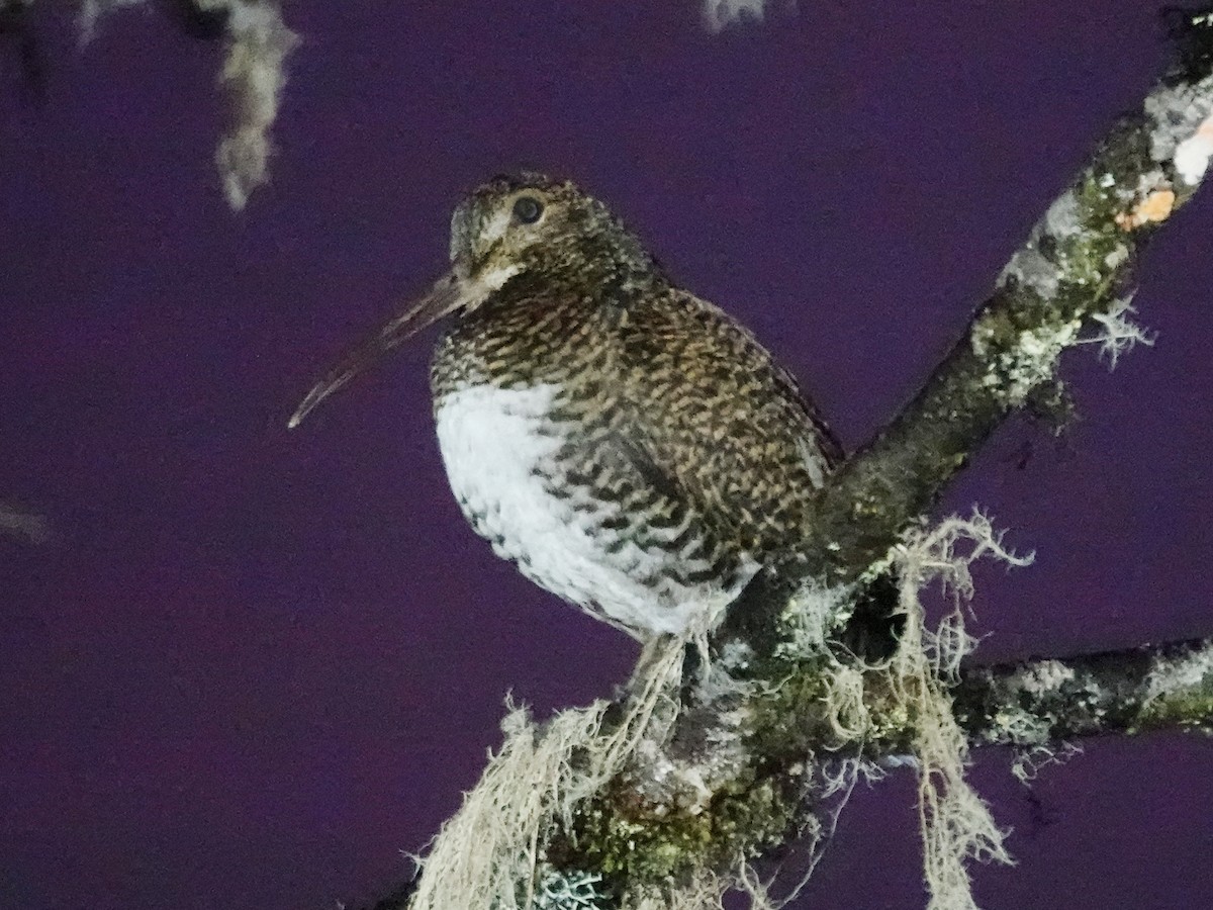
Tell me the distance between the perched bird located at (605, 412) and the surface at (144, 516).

28 centimeters.

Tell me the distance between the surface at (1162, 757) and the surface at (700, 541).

28 centimeters.

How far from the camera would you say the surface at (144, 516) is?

78 centimeters.

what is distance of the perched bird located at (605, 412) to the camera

59 centimeters.

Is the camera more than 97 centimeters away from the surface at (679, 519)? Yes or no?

No.

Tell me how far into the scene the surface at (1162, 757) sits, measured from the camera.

75 centimeters.

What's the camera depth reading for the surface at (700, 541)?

59 centimeters.

